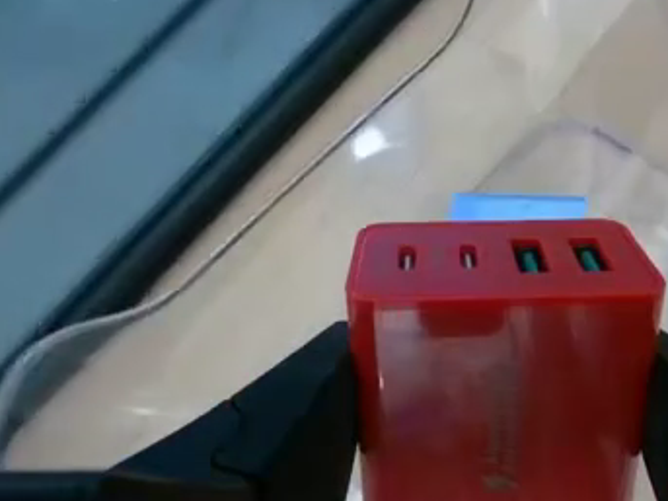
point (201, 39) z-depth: 170.1cm
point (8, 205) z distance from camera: 169.1cm
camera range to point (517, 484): 9.7cm
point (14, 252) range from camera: 162.0cm
